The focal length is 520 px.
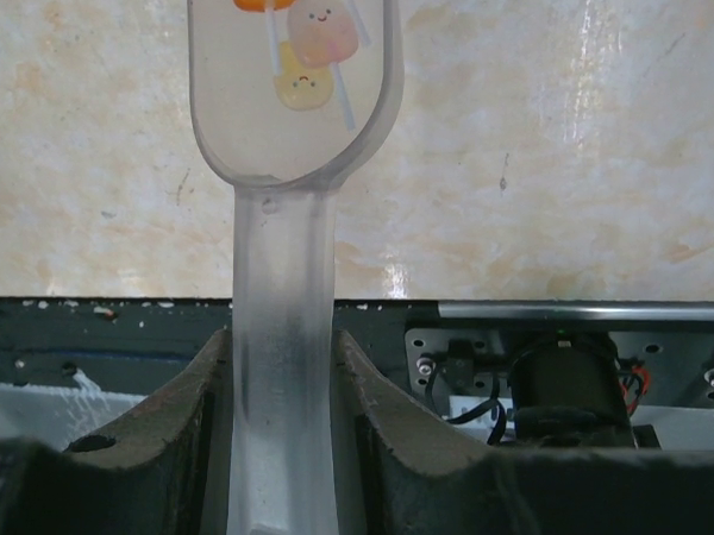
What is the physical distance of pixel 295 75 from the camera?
130mm

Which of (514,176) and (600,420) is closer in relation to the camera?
(600,420)

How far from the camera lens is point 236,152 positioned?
12.7 centimetres

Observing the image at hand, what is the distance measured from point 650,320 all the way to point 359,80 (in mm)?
279

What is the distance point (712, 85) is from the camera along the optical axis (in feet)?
0.812

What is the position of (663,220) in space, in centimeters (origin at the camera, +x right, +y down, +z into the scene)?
(16.3, -2.5, 29.3)

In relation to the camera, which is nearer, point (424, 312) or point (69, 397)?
point (424, 312)

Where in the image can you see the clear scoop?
(294, 119)

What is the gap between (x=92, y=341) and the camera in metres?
0.442

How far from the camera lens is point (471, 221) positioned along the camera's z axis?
311 mm

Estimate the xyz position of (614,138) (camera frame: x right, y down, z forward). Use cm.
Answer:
(12.6, -6.4, 26.8)

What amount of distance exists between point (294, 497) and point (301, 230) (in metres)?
0.065

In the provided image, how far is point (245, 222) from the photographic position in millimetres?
128

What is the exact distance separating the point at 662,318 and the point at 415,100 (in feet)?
0.665

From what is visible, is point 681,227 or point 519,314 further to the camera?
point 519,314

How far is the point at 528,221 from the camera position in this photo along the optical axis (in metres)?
0.305

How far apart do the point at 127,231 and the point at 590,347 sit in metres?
0.317

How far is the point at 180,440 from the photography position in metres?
0.068
